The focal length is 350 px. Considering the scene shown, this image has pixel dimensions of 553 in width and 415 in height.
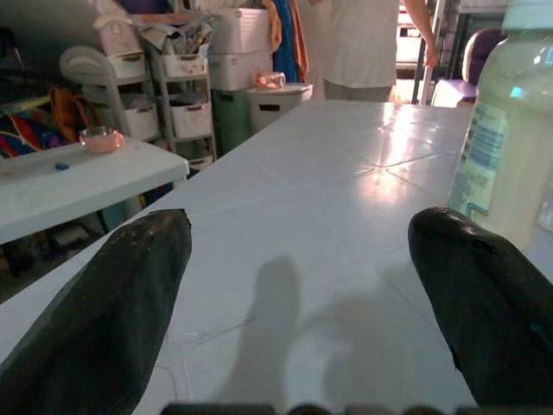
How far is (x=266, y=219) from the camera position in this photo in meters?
0.278

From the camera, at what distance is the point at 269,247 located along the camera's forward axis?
0.792 ft

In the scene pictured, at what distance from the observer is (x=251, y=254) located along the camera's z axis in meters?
0.234

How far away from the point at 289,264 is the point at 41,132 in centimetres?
138.8

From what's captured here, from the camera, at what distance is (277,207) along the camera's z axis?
296 mm

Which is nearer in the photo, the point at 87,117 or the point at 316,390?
the point at 316,390

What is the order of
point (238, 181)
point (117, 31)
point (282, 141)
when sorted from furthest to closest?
1. point (117, 31)
2. point (282, 141)
3. point (238, 181)

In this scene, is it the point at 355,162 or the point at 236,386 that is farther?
the point at 355,162

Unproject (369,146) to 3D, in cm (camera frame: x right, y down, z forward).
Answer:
(12.2, -8.1, 46.7)

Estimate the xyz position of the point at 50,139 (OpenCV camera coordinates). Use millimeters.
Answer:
(-825, -245, 1257)

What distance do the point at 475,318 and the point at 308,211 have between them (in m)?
0.220

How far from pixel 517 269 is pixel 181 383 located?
0.138 m

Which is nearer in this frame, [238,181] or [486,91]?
[486,91]

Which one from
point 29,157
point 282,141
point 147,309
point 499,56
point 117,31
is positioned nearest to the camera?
point 147,309

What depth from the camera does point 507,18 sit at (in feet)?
0.595

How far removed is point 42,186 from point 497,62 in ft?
3.532

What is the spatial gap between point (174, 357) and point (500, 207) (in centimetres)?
19.1

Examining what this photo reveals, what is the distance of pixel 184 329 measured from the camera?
177 millimetres

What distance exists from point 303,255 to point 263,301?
0.164 ft

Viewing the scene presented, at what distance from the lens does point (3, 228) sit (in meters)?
0.752

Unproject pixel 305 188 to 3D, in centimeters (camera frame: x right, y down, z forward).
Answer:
(2.6, -1.8, 33.5)

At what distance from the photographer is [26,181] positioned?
970 mm

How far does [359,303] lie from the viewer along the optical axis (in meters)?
0.193
